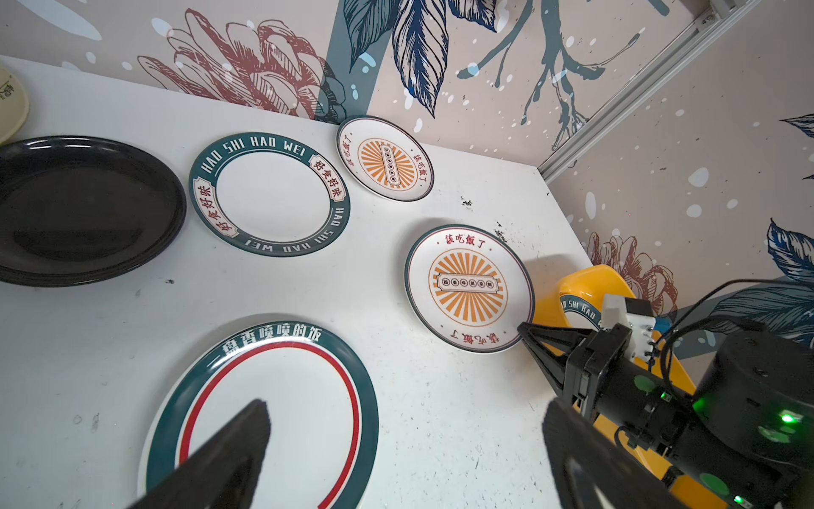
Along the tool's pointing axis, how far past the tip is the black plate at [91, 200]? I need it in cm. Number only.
19.5
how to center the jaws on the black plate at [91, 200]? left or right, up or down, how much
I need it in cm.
left by 28.5; up by 0.7
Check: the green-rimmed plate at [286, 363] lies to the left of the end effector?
Yes.
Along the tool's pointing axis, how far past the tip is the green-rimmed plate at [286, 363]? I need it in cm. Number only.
14.4
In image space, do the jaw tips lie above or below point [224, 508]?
Above.
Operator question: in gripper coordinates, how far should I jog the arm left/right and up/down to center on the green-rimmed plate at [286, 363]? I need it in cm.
left by 11.4; down by 13.2
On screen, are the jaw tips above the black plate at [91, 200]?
No.
